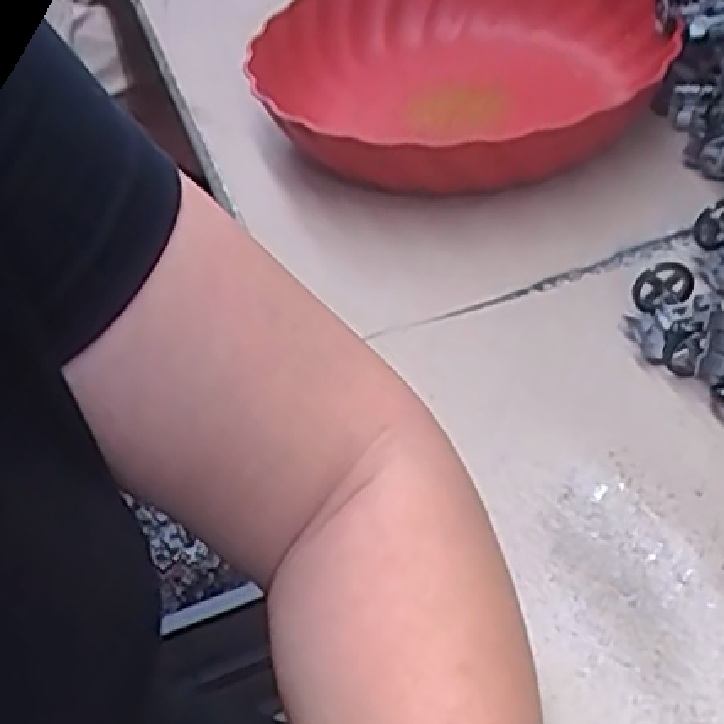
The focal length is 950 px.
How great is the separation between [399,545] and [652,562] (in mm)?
113

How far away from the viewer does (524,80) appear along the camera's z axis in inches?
26.03

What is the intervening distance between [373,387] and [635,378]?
0.540 ft

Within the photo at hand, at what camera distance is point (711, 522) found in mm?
352

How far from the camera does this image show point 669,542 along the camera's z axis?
348 mm

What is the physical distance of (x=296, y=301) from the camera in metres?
0.303

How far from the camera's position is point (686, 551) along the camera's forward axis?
1.126 feet

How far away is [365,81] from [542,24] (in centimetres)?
14.0

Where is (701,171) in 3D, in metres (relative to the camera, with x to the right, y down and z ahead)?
(0.196, -0.110, 0.549)

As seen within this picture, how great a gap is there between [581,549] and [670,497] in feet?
0.139

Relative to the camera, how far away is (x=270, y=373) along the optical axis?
0.286 meters

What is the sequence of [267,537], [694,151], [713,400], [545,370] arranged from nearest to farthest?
[267,537] < [713,400] < [545,370] < [694,151]

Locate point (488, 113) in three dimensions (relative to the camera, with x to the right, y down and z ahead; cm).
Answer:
(8.6, -16.7, 65.0)

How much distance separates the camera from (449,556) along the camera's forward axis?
29.3 cm

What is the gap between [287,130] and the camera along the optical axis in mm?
566

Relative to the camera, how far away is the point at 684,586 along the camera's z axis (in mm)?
333

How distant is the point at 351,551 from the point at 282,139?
35.8 cm

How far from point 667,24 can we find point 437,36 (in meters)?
0.169

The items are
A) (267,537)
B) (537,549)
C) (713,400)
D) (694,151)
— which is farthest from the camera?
(694,151)

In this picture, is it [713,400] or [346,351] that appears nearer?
[346,351]

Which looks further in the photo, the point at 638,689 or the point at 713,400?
the point at 713,400

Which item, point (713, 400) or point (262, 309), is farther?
point (713, 400)

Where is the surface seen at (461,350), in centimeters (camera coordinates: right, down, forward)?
(4.8, -0.6, 46.0)
